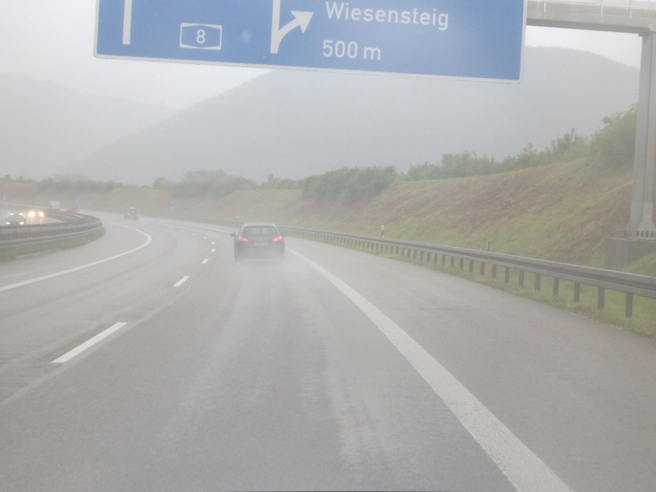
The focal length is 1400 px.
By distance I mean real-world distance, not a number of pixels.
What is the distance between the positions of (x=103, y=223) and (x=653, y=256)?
14.1m

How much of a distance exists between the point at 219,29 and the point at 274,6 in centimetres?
152

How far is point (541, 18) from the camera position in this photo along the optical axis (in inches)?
1420

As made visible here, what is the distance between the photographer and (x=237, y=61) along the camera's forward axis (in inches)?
1413

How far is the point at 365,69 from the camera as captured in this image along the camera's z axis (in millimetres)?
36064

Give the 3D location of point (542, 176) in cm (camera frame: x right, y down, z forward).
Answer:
(556, -177, 3637)

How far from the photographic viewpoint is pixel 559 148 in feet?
119

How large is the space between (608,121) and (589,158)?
1059 millimetres

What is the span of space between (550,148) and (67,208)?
41.0 feet

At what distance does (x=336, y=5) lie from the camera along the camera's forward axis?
1416 inches

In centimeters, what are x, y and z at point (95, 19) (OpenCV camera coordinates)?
(-590, -572, 3562)

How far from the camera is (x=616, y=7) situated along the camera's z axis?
117ft

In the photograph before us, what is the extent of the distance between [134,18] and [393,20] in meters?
6.62

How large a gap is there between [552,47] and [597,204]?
418cm

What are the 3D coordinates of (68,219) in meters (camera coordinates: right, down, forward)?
(-6.61, -0.68, 35.86)

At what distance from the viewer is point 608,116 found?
1420 inches

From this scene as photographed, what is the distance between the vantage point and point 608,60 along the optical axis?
118ft

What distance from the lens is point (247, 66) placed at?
1420 inches
